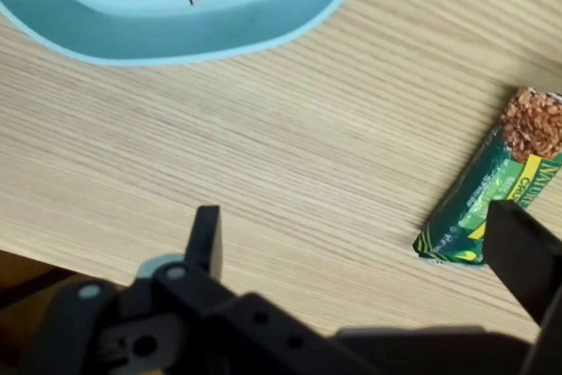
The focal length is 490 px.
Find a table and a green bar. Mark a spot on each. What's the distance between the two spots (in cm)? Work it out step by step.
Table: pixel (162, 132), depth: about 30.0 cm
Green bar: pixel (498, 175), depth: about 28.4 cm
Difference in the image plane: about 19.9 cm
Depth difference = 30.0 - 28.4 = 1.6 cm
Straight-line distance = sqrt(difference in the image plane^2 + depth difference^2) = sqrt(19.9^2 + 1.6^2) = 20.0 cm
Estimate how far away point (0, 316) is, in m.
1.488
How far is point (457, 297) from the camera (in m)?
0.371
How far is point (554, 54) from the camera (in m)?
0.265
